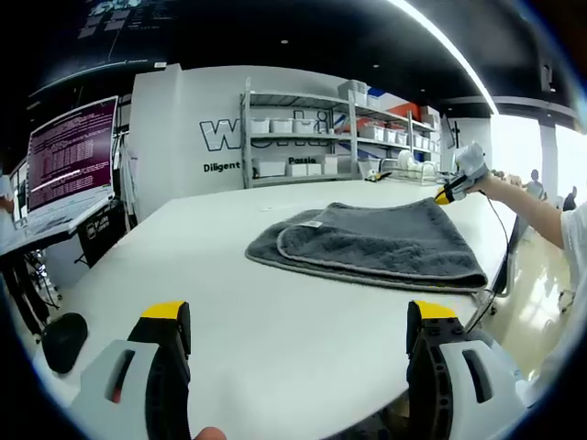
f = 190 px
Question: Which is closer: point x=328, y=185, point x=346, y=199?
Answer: Point x=346, y=199.

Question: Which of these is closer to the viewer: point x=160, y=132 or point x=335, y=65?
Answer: Point x=160, y=132.

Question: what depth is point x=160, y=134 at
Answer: ~1.99 meters.

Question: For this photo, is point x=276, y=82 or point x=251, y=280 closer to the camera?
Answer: Point x=251, y=280.

